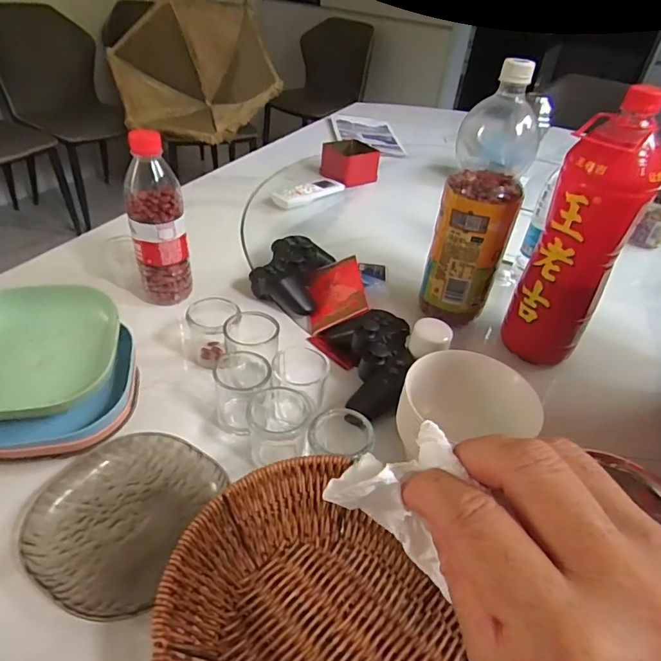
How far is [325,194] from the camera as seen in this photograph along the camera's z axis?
35.51 inches

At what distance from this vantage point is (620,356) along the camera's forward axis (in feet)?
2.11

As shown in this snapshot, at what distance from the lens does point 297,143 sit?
3.775 ft

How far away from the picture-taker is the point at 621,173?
0.43 m

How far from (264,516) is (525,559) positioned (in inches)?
10.31

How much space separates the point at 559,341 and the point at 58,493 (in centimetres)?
52.3

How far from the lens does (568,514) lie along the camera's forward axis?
128 millimetres

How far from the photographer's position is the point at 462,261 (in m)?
0.56

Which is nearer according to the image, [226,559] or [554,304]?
[226,559]

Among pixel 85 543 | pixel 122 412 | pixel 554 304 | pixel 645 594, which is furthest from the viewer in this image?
pixel 554 304

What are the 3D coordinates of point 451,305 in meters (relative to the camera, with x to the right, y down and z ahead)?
(0.152, -0.031, 0.596)

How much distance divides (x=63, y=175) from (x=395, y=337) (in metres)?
2.09

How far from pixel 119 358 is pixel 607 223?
0.50 meters

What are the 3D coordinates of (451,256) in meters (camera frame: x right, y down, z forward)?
(0.144, -0.088, 0.563)

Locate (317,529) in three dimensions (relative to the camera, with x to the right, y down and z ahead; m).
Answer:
(-0.010, 0.156, 0.371)

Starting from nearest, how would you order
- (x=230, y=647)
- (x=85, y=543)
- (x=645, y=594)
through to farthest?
(x=645, y=594)
(x=230, y=647)
(x=85, y=543)

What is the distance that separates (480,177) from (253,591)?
45.7cm

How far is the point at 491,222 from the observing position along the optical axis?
0.53 metres

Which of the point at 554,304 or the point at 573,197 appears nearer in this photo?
the point at 573,197

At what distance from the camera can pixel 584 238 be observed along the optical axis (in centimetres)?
47.8

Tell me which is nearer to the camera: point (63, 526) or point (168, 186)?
point (63, 526)

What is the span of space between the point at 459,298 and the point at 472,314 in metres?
0.04

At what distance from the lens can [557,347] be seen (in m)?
0.55
